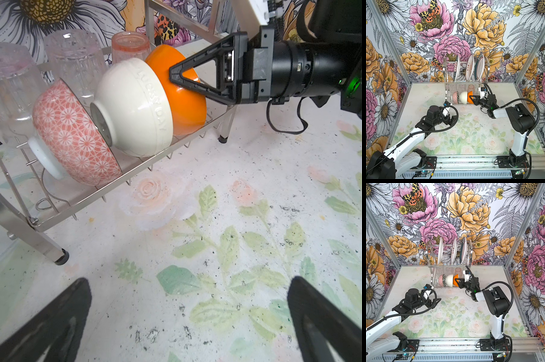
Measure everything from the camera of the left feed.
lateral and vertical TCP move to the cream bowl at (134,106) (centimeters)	left: 6; up: 5
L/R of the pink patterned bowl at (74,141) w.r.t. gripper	left
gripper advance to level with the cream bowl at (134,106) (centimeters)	16
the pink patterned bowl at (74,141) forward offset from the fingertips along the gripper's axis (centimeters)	12
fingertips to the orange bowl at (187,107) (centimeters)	21
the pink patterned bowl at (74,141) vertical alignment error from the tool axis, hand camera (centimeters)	up: 3
